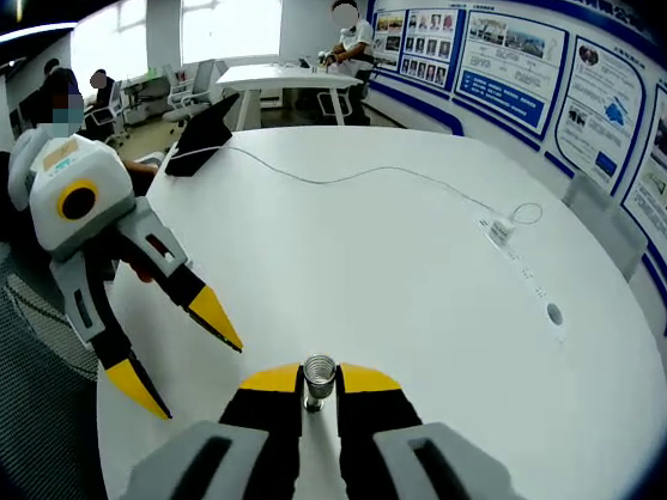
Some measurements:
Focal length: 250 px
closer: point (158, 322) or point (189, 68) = point (158, 322)
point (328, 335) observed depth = 235 mm
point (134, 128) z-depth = 2979 mm
